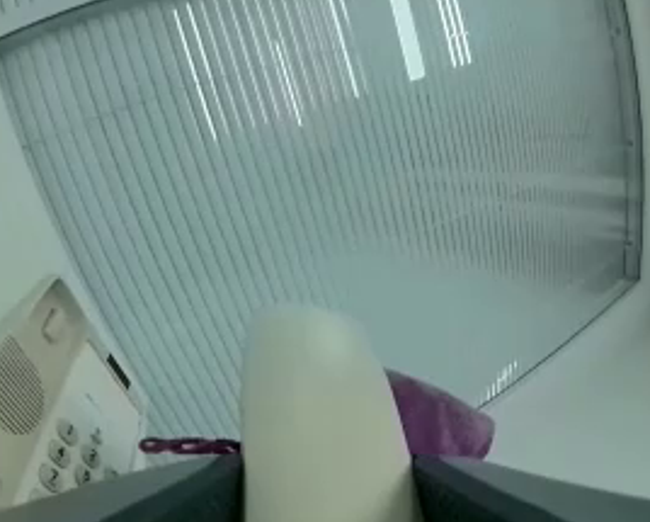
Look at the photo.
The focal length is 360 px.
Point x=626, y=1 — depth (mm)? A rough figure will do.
Somewhere near 828 mm.
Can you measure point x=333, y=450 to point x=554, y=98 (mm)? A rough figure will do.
The distance is about 1033 mm.
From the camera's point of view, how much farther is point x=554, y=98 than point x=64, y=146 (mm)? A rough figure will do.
Roughly 340 mm farther from the camera.
